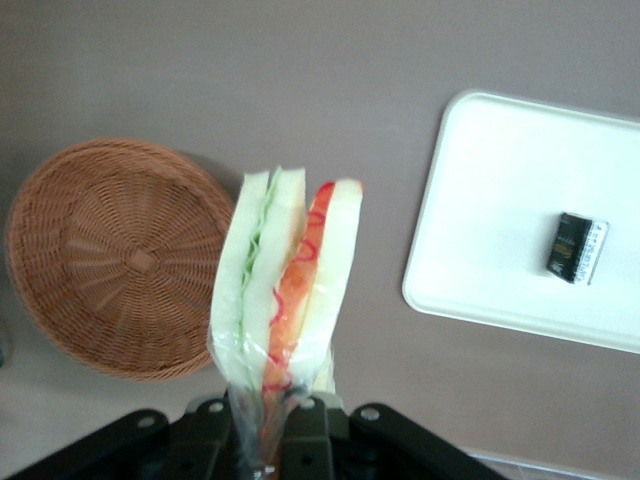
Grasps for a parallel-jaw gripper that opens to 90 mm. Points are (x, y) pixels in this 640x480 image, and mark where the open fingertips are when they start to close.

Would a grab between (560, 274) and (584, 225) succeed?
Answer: No

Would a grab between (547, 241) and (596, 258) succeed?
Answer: Yes

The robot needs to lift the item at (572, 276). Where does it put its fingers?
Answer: [[564, 283], [587, 210]]

